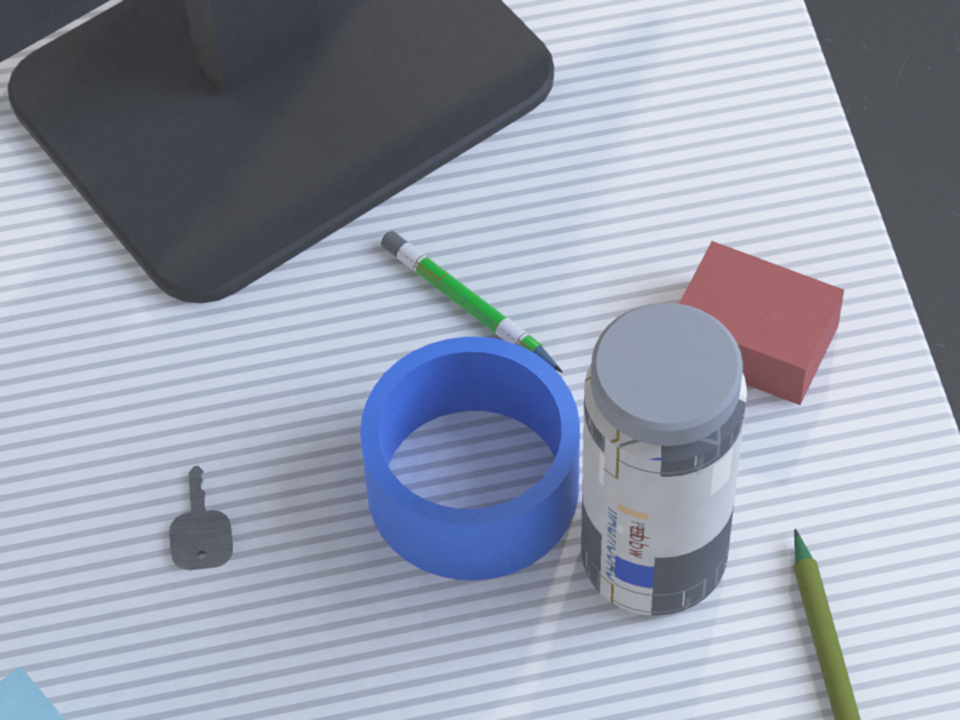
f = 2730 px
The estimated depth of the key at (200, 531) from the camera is 1.16m.
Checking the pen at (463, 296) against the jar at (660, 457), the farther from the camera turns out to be the pen.
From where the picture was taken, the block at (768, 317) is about 1.18m away.
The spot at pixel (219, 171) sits 1.25m from the camera.
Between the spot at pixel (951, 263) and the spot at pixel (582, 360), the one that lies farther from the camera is the spot at pixel (951, 263).
